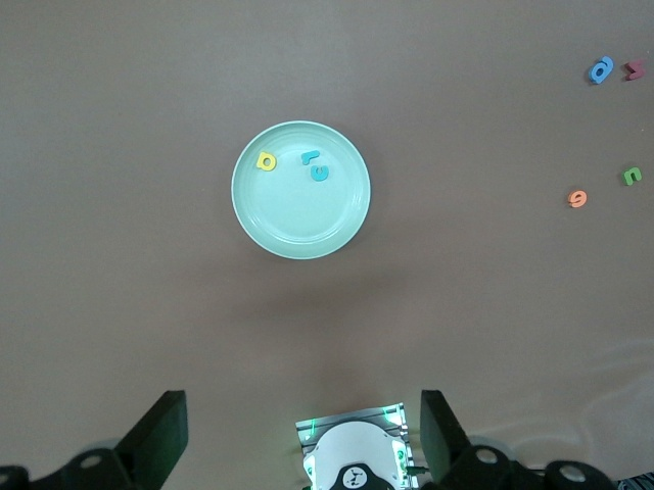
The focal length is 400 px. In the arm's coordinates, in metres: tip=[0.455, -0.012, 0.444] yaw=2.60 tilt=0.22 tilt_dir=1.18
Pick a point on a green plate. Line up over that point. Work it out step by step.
Green plate: at (300, 208)
Where the gripper would land: (312, 200)
Error right in the picture ≈ -0.017 m
Error up in the picture ≈ -0.013 m
Picture right, in the arm's axes = (cos(yaw), sin(yaw)) = (cos(2.60), sin(2.60)) = (-0.857, 0.516)
Picture up, in the arm's axes = (-sin(yaw), cos(yaw)) = (-0.516, -0.857)
Move = error right × picture right + error up × picture up = -0.017 × (-0.857, 0.516) + (-0.013) × (-0.516, -0.857) = (0.021, 0.002) m
Goal = tip + move = (0.455, -0.012) + (0.021, 0.002) = (0.476, -0.010) m
Length of the move = √(0.021² + 0.002²) = 0.021 m
Lined up before the move (within 0.02 m)? 0.021 ≥ 0.02, so no
